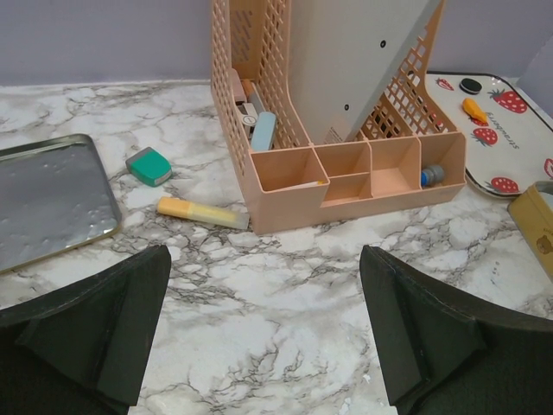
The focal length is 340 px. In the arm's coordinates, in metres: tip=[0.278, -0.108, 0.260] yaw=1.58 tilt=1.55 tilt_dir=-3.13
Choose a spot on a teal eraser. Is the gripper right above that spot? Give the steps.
Teal eraser: at (149, 166)
Going straight down, the gripper lands at: (236, 382)
Gap right in the picture ~ -0.142 m
Gap up in the picture ~ 0.260 m
Picture right, in the arm's axes = (cos(yaw), sin(yaw)) = (cos(1.58), sin(1.58)) = (-0.009, 1.000)
Picture up, in the arm's axes = (-sin(yaw), cos(yaw)) = (-1.000, -0.009)
Move = gap right * picture right + gap up * picture up = -0.142 * (-0.009, 1.000) + 0.260 * (-1.000, -0.009) = (-0.259, -0.144) m
New position = tip + move = (0.278, -0.108) + (-0.259, -0.144) = (0.019, -0.252) m
Distance to move = sqrt((-0.259)**2 + (-0.144)**2) = 0.296 m
Lined up (within 0.02 m)? 0.296 >= 0.02, so no
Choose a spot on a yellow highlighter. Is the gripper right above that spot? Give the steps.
Yellow highlighter: at (201, 212)
Going straight down, the gripper lands at: (236, 382)
Gap right in the picture ~ -0.061 m
Gap up in the picture ~ 0.193 m
Picture right, in the arm's axes = (cos(yaw), sin(yaw)) = (cos(1.58), sin(1.58)) = (-0.009, 1.000)
Picture up, in the arm's axes = (-sin(yaw), cos(yaw)) = (-1.000, -0.009)
Move = gap right * picture right + gap up * picture up = -0.061 * (-0.009, 1.000) + 0.193 * (-1.000, -0.009) = (-0.192, -0.063) m
New position = tip + move = (0.278, -0.108) + (-0.192, -0.063) = (0.086, -0.171) m
Distance to move = sqrt((-0.192)**2 + (-0.063)**2) = 0.202 m
Lined up (within 0.02 m)? 0.202 >= 0.02, so no
